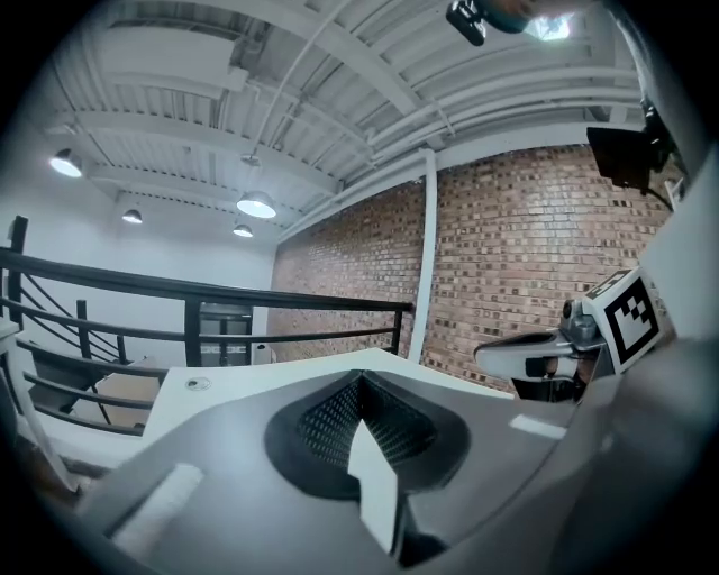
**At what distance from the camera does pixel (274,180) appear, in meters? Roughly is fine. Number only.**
2.87

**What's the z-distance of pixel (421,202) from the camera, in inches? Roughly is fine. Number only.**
63

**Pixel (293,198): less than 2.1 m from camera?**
No.

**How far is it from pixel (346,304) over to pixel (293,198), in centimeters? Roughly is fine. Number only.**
372

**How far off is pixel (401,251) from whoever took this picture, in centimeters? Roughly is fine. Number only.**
174

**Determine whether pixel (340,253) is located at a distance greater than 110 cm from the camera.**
Yes.

